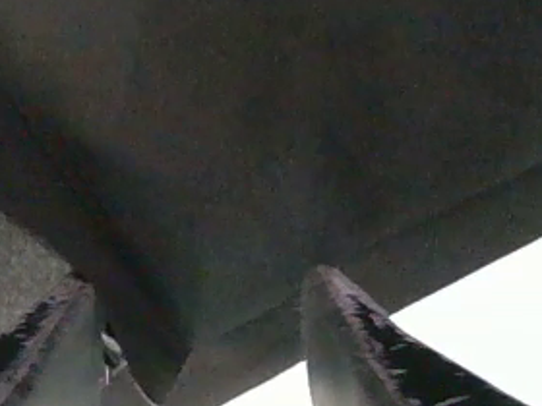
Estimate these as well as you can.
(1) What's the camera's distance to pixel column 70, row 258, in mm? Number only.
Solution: 158
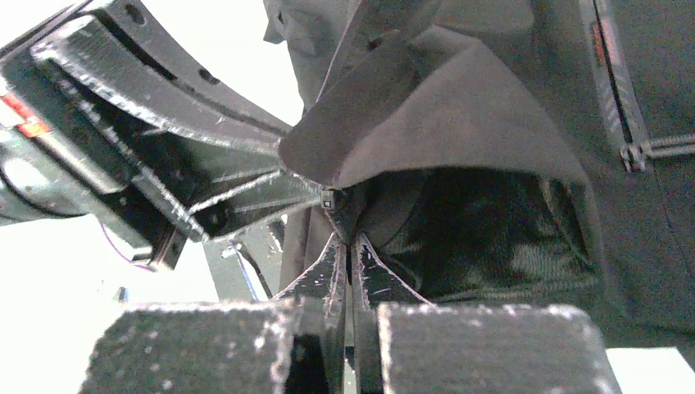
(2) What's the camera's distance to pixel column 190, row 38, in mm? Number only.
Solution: 679
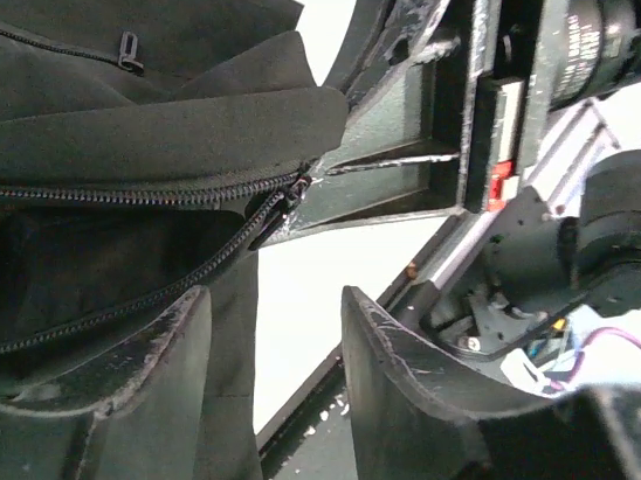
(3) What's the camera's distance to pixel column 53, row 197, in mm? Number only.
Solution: 147
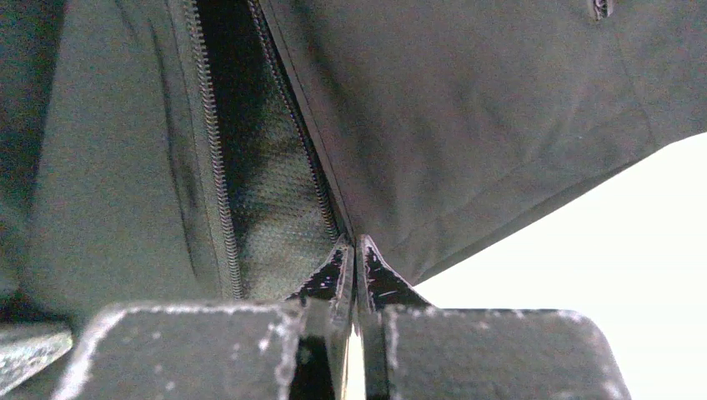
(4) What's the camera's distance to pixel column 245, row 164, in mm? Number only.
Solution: 154
